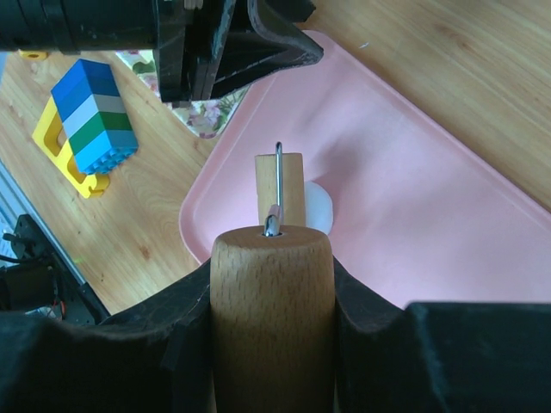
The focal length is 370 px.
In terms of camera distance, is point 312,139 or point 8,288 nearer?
point 312,139

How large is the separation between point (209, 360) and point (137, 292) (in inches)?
14.52

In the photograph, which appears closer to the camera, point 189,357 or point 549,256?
point 189,357

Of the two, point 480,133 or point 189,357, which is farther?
point 480,133

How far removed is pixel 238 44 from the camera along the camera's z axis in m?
0.19

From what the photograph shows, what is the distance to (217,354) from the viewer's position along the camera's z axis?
9.0cm

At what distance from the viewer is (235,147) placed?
318mm

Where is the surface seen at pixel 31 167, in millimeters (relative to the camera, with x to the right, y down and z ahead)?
(-329, -53, 511)

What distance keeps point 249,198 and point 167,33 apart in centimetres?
18.4

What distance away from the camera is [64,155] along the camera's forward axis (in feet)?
1.43

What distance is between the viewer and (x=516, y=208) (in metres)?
0.21

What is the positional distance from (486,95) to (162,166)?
289mm

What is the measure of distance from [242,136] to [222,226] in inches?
3.31

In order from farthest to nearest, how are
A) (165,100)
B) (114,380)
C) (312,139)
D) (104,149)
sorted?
(104,149), (312,139), (165,100), (114,380)

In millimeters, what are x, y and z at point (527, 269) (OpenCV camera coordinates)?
(152, 38, 215)

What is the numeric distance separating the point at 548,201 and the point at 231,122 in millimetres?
228

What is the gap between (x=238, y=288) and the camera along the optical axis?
8.6 centimetres

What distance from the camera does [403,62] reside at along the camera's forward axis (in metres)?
0.24

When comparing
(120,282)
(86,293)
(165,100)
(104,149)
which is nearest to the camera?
(165,100)

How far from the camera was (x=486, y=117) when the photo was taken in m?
0.22

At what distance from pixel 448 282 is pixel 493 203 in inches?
2.34

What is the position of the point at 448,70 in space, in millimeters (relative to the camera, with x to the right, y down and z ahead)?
(108, -85, 224)

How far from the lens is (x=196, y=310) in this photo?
3.34 inches
